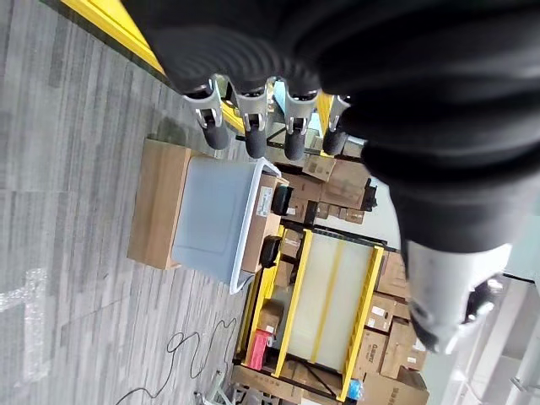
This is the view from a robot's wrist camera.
Tell me the distance from the viewpoint to the point at (293,265). (Unit: millimetres)
=> Approx. 2938 mm.
How far is the point at (476,241) from me, looking through this camera? (Unit: millimetres)
=> Approx. 89 mm.
How far away does the point at (35,110) sit from the point where this was shot? (Unit: millimetres)
=> Approx. 692 mm.
What's nearer the camera in this picture, the point at (206,14) or the point at (79,24)?
=> The point at (206,14).
Depth of the point at (254,380) from the viewer? (Unit: millimetres)
=> Approx. 3253 mm.
What's the depth of the point at (148,273) in this frame? (Unit: millimetres)
=> Approx. 1305 mm.
I want to know how far the point at (476,241) is from the point at (254,380). (Unit: millimetres)
=> Approx. 3759 mm.
